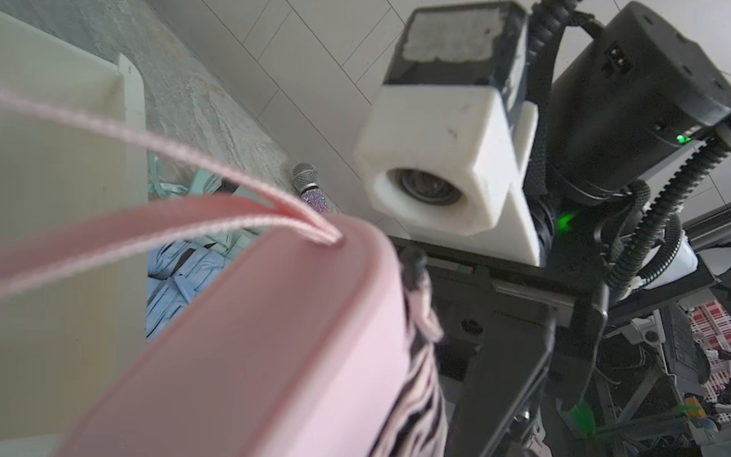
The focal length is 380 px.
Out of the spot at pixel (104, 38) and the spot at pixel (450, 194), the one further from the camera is the spot at pixel (104, 38).
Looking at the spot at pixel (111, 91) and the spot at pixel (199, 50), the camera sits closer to the spot at pixel (111, 91).
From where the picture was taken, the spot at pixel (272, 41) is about 72.2 cm away.
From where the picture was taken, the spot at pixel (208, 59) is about 76.9 cm away.
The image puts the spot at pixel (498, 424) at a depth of 10.2 cm.
